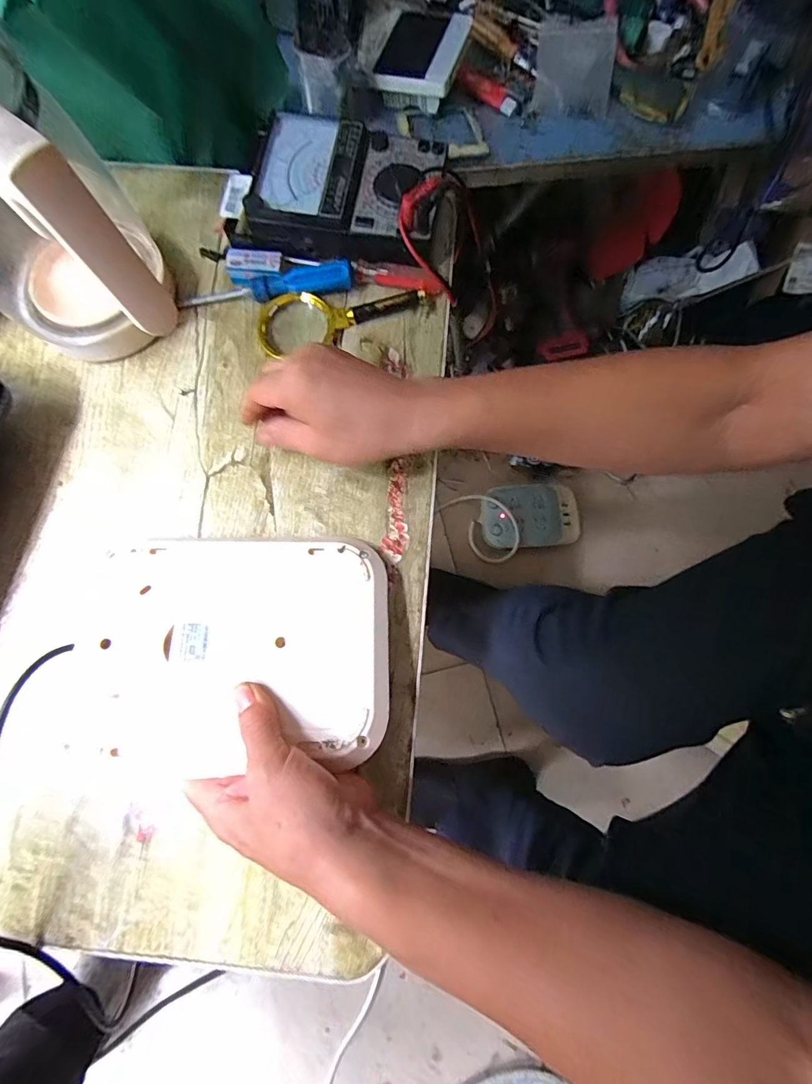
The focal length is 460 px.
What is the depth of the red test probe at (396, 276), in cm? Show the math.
Endpoints: (354, 270), (438, 283)
Real size ≈ 7.6 cm
Apparent size = sqrt((438 - 354)^2 + (283 - 270)^2) = 85 px
Depth = focal length * real size / apparent size = 460 * 7.6 / 85 = 41.1 cm
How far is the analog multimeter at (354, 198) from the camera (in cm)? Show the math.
Endpoints: (269, 129), (442, 170)
Real size ≈ 16.2 cm
Apparent size = sqrt((442 - 269)^2 + (170 - 129)^2) = 178 px
Depth = focal length * real size / apparent size = 460 * 16.2 / 178 = 41.9 cm
